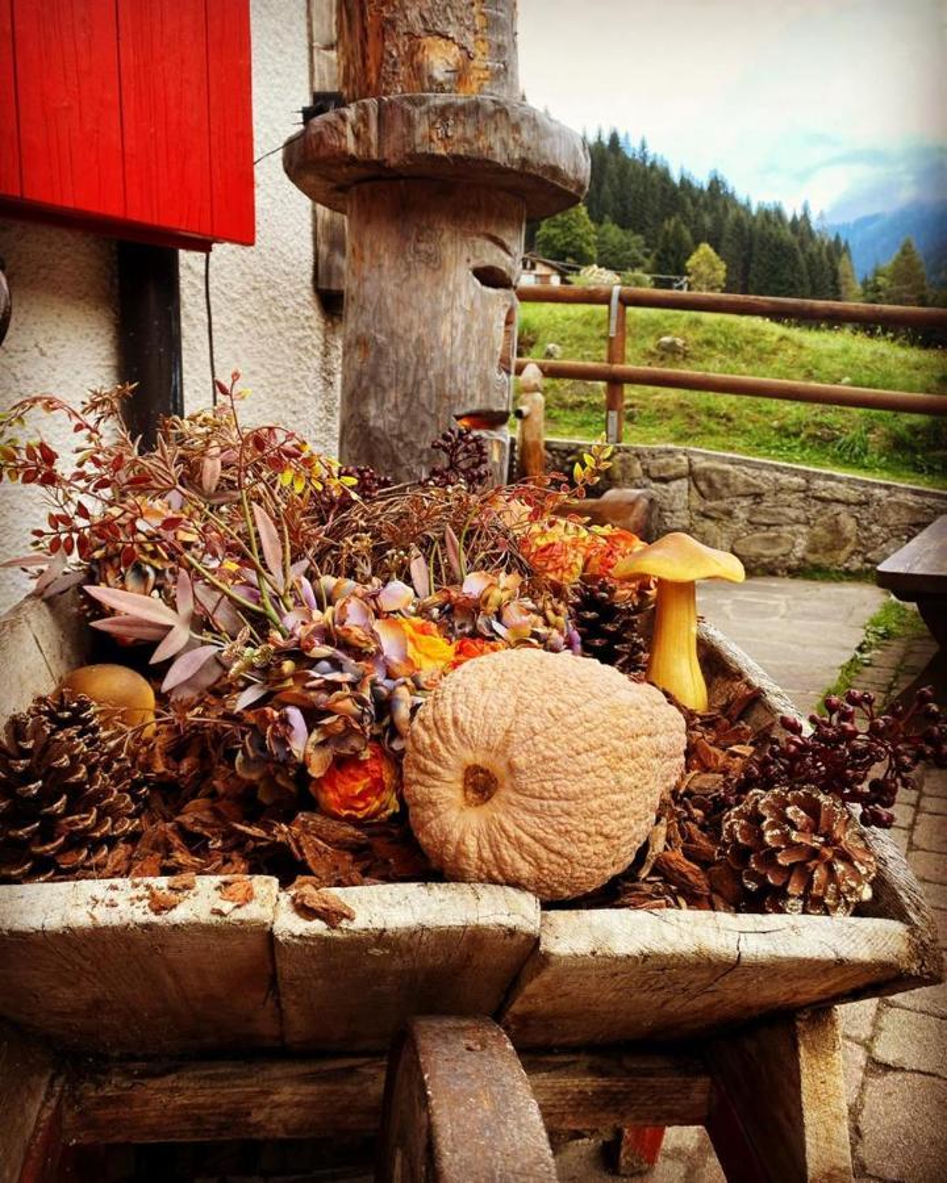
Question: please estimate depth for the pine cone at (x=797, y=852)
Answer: 93.2 cm.

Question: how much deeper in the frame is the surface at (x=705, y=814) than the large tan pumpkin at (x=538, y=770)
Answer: 16.3 cm.

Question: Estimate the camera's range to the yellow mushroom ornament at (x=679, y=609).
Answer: 124.7 cm.

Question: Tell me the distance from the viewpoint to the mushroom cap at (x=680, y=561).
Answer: 119.1 cm.

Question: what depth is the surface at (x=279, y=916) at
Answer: 84.0 cm.

